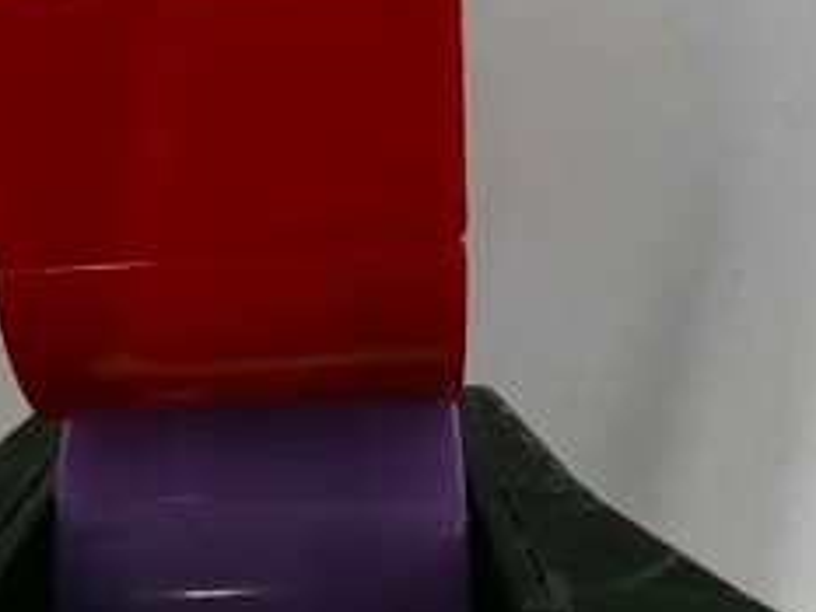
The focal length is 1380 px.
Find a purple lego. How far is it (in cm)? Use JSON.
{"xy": [260, 557], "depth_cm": 10.0}
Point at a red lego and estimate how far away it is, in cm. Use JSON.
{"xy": [211, 85], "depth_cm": 8.6}
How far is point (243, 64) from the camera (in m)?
0.086
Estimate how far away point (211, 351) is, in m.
0.097
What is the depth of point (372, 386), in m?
0.102
